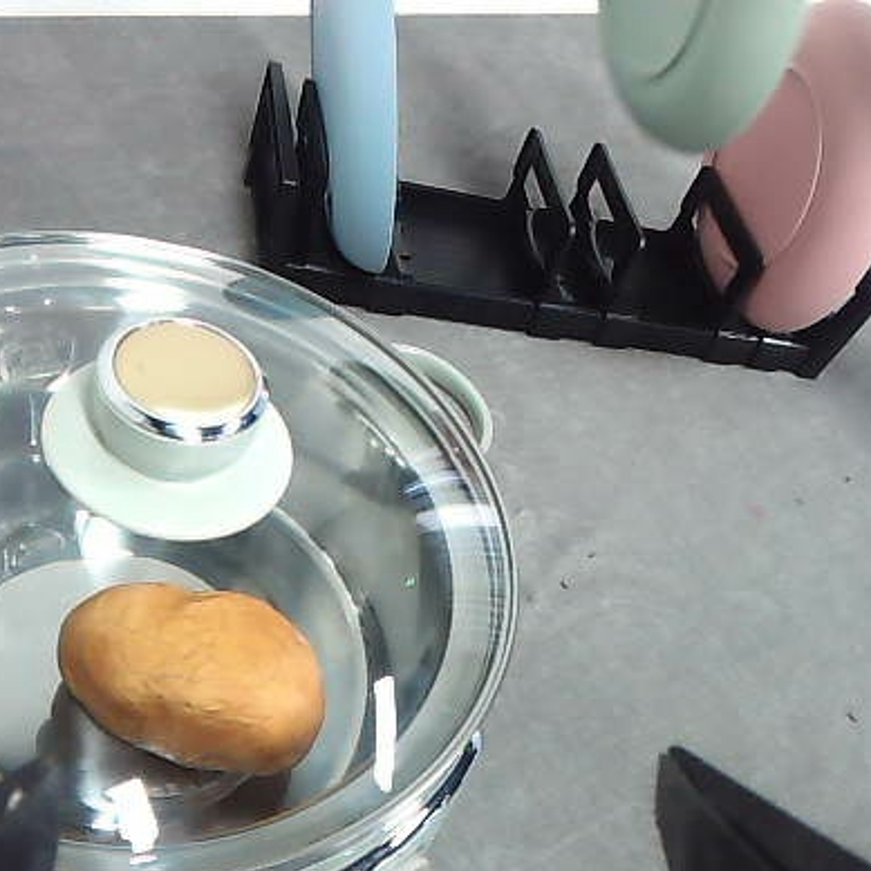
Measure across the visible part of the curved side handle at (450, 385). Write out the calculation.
Physical span: about 5.0 cm
Edge pixels: (416, 346), (492, 434)
Apparent span = sqrt((492 - 416)^2 + (434 - 346)^2) = 116 px
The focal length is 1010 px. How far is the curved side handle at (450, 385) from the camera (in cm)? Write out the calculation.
Distance from the camera = focal length * physical span / apparent span = 1010 * 5.0 / 116 = 43.5 cm
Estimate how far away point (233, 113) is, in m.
0.72
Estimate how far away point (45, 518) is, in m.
0.41
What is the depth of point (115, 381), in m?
0.27
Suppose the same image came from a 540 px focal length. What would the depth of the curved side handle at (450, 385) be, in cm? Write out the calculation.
Distance from the camera = focal length * physical span / apparent span = 540 * 5.0 / 116 = 23.3 cm
